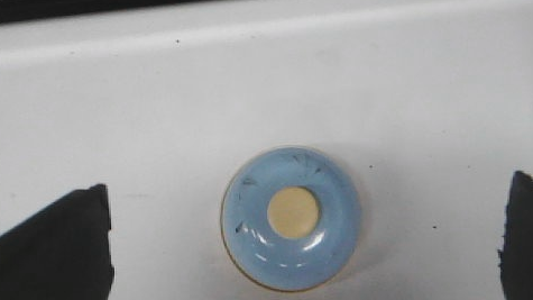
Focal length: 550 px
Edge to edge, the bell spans 58 mm.
